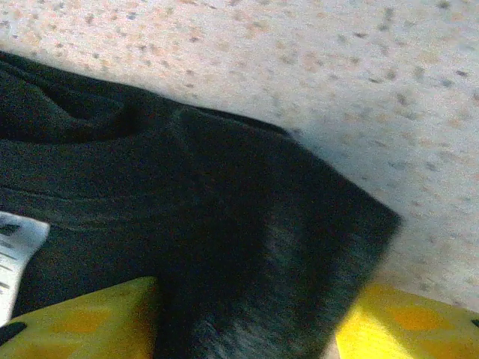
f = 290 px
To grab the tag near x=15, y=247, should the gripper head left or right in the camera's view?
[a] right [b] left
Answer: b
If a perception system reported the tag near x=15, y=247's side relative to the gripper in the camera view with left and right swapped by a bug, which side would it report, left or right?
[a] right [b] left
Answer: a
